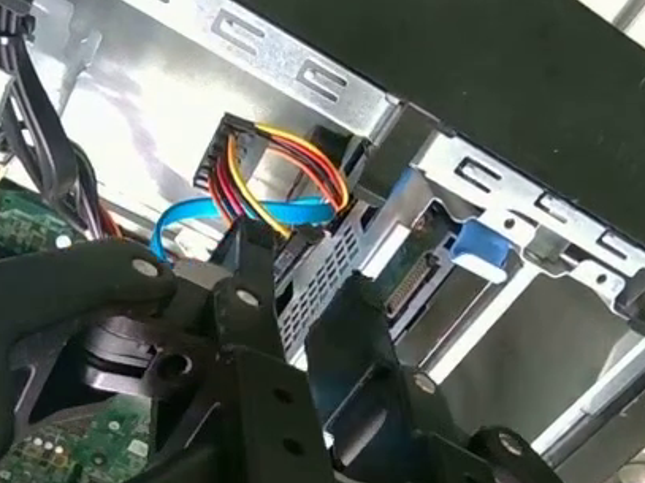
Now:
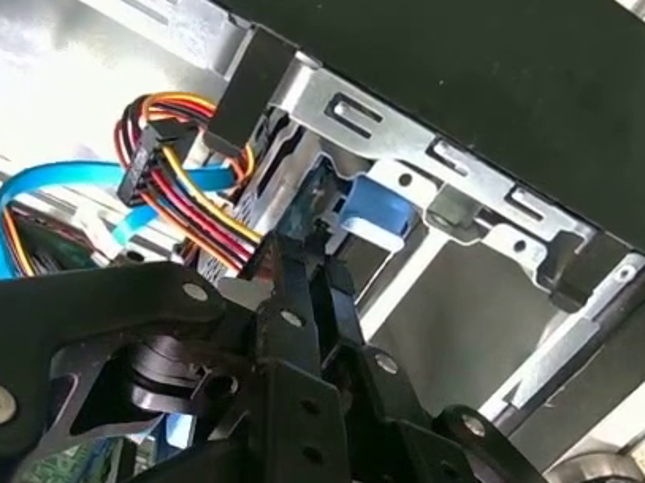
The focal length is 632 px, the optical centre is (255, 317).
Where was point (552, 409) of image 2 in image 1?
[626, 418]
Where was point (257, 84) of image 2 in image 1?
[402, 150]
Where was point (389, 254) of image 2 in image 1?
[487, 284]
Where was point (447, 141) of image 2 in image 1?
[553, 195]
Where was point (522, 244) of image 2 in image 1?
[603, 277]
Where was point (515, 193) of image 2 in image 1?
[605, 237]
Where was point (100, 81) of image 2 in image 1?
[194, 117]
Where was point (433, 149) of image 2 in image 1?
[540, 201]
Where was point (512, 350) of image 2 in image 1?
[580, 369]
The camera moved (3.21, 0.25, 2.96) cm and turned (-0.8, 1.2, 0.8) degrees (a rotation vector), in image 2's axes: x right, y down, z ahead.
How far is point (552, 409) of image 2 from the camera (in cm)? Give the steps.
Match in image 1: (626, 418)
Lens distortion: small
Corrected for the turn = (626, 418) rotated by (0.8, -1.2, -0.8) degrees = (609, 403)
Parallax in x = 609 − 552 = 57 px
Pixels from centre = 609 − 255 = 354 px
Depth = (focal length × move right − pixels from centre × move ahead) ÷ parallax = (632 × 3.21 − 354 × 2.96) ÷ 57 = (2028.72 − 1047.84) ÷ 57 = 980.88 ÷ 57 = 17.2 cm
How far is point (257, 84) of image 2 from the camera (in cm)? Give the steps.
Match in image 1: (402, 150)
Lens distortion: small
Corrected for the turn = (402, 150) rotated by (0.8, -1.2, -0.8) degrees = (386, 139)
Parallax in x = 386 − 257 = 129 px
Pixels from centre = 386 − 255 = 131 px
Depth = (focal length × move right − pixels from centre × move ahead) ÷ parallax = (632 × 3.21 − 131 × 2.96) ÷ 129 = (2028.72 − 387.76) ÷ 129 = 1640.96 ÷ 129 = 12.7 cm
